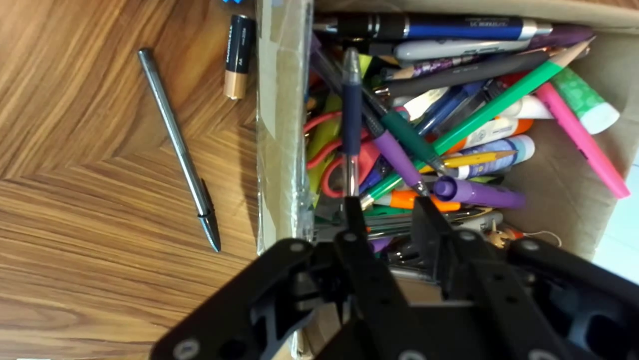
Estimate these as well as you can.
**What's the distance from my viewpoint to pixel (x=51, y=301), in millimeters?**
The camera is 260 millimeters from pixel (x=51, y=301).

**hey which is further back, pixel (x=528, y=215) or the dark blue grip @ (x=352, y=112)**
I'd go with pixel (x=528, y=215).

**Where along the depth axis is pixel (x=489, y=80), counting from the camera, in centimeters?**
Somewhere near 22.9 centimeters.

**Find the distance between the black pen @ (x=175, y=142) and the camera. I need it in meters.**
It's roughly 0.240 meters from the lens.

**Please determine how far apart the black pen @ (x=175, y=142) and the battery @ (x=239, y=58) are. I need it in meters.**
I'd say 0.069 meters.

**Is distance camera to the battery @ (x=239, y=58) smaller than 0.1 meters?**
No.

